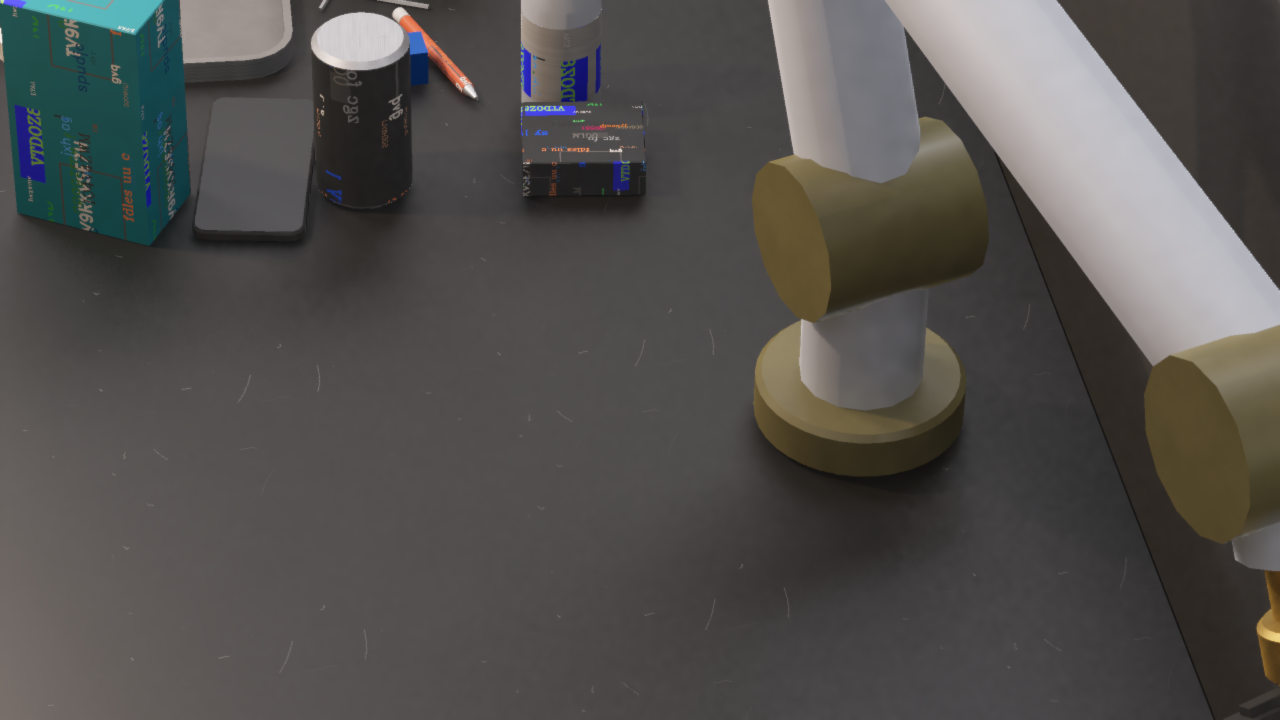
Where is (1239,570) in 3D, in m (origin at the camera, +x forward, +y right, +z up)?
(2.842, 0.379, -0.133)

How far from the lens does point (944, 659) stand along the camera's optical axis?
8.916 feet

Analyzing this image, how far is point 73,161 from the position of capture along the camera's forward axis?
118.35 inches

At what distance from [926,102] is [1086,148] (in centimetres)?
71.0

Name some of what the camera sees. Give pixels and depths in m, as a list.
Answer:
- can (362, 110): 3.007 m

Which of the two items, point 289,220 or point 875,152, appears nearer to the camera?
point 875,152

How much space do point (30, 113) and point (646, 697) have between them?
24.76 inches

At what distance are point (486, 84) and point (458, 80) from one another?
0.023 meters

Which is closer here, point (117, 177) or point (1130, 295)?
point (1130, 295)

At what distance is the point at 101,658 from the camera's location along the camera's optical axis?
8.882ft

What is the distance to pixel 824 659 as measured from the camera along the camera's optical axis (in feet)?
8.911

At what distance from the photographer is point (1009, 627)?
274.1cm

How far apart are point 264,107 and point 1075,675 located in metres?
0.772

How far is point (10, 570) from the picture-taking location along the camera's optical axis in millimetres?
2768

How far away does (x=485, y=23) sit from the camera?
3240mm

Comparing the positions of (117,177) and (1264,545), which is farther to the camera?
(117,177)

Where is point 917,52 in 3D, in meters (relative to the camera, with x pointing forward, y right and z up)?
(3.220, 0.199, 0.220)

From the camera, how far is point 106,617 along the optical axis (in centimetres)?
273.6
